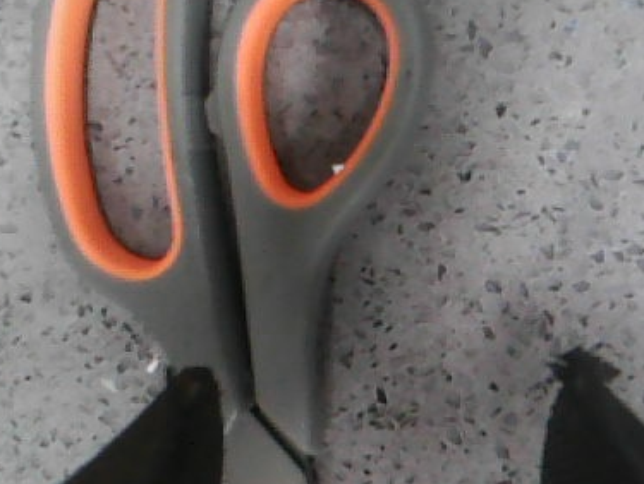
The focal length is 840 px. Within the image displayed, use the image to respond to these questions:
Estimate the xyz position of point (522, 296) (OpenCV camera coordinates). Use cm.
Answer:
(3.7, 1.0, 15.5)

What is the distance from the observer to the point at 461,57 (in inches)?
6.09

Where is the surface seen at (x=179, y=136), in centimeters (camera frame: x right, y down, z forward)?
(-2.7, -2.0, 16.0)

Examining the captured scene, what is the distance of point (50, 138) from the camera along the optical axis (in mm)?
168

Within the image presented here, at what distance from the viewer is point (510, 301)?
6.12 inches

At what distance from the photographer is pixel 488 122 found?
154 mm

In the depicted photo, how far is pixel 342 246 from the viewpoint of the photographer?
164 mm

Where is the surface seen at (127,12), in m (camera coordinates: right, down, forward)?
(-0.039, -0.046, 0.173)

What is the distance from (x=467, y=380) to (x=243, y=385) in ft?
0.139

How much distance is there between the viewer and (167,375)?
0.575 feet

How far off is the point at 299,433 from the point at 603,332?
5.9 cm

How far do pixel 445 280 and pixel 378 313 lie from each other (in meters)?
0.015

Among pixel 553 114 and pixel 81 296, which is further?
pixel 81 296

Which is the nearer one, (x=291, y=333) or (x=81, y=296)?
(x=291, y=333)

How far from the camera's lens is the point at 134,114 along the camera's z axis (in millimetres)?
174

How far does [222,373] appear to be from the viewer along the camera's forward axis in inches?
6.44

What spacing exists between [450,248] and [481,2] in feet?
0.151

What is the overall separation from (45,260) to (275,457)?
0.207 feet

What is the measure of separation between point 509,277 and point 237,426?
0.058m

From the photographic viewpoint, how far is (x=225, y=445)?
0.166 metres
